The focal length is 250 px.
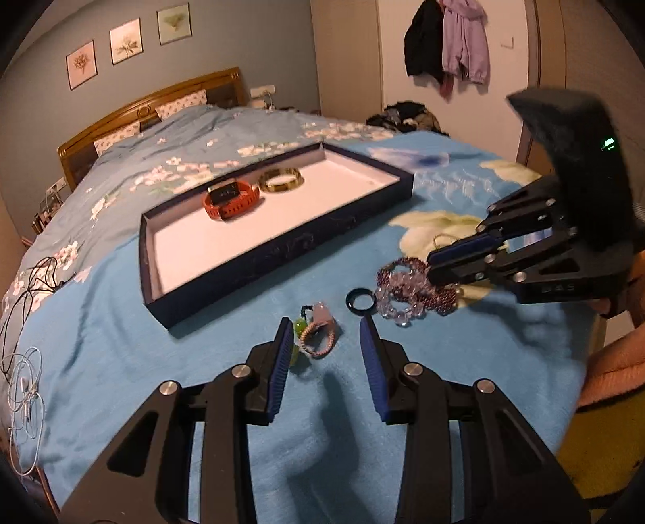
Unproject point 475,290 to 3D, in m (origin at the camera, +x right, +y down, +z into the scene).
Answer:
(0.121, 0.024, 0.174)

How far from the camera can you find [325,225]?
21.8 cm

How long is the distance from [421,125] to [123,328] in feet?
5.84

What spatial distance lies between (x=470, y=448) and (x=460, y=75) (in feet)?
5.97

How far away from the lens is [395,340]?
15.2 centimetres

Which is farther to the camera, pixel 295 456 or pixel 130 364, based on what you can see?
pixel 130 364

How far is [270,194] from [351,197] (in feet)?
0.34

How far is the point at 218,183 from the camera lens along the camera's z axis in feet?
1.02

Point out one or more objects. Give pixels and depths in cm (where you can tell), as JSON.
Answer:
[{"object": "gold bangle", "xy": [281, 181]}, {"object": "green bead", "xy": [299, 324]}, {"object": "black ring", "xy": [361, 301]}, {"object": "dark blue tray", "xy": [282, 246], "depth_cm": 20.0}, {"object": "blue bed cover", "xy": [202, 342], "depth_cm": 15.8}, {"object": "small pink braided band", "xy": [319, 338]}]

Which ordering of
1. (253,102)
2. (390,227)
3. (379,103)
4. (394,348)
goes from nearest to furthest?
(394,348), (390,227), (379,103), (253,102)

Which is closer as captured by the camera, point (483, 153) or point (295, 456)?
point (295, 456)

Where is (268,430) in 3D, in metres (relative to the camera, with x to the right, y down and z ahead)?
(-0.032, 0.096, 0.113)

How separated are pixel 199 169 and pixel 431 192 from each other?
0.60m

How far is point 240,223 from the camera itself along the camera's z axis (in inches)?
10.44

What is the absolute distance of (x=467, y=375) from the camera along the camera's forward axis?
0.410 ft

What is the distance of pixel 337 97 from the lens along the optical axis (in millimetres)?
2108

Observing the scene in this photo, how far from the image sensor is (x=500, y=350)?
0.434ft

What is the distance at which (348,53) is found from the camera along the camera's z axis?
1.66m
